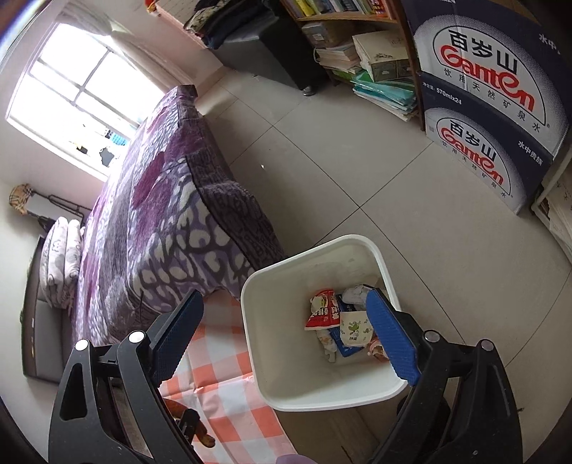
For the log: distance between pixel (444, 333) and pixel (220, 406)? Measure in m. ~0.478 metres
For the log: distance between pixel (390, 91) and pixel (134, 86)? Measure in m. ~2.260 metres
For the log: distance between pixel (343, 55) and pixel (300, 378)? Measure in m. ~0.906 metres
